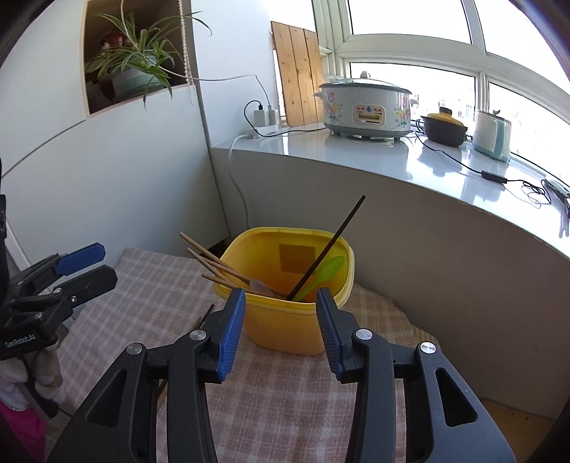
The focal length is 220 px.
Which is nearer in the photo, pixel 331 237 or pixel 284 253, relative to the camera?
pixel 331 237

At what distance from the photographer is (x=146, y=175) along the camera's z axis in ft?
1.54

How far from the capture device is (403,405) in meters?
0.17

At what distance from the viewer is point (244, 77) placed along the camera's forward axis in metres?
0.54

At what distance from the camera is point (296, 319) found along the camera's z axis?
196mm

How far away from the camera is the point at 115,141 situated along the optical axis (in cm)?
37.3

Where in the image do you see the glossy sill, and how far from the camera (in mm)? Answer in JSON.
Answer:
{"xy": [356, 156], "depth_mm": 361}

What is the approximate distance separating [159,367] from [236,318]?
0.04 meters

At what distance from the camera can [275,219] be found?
509 millimetres

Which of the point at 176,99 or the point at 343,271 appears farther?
the point at 176,99

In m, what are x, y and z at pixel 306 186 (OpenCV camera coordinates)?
(0.047, -0.093, 0.397)

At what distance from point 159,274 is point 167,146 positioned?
1.060 ft

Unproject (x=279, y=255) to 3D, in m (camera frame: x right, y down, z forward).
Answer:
(-0.003, 0.025, 0.297)

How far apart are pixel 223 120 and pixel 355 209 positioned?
510 mm

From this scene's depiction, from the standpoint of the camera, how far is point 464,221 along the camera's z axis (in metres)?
0.21

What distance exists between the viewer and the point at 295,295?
0.817 feet

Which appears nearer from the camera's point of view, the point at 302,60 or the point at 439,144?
the point at 439,144
